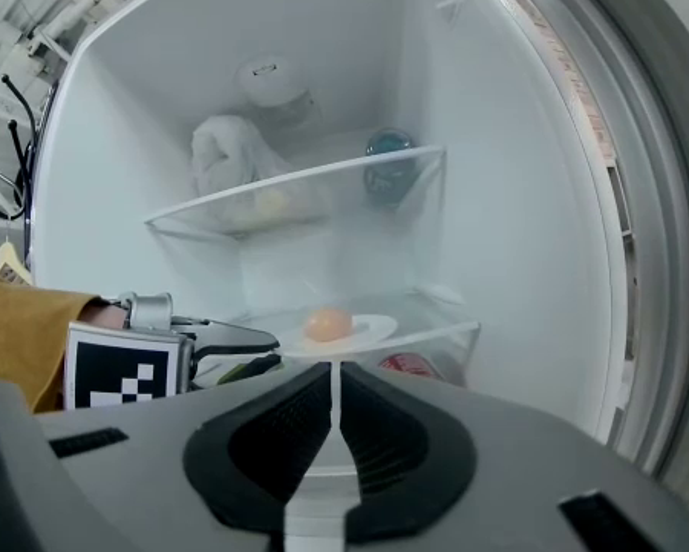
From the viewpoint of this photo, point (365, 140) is 0.493 meters away.
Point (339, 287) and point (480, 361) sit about 0.332 meters from each other.
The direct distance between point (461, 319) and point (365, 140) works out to 0.440 meters.
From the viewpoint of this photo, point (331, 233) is 0.517 meters away.
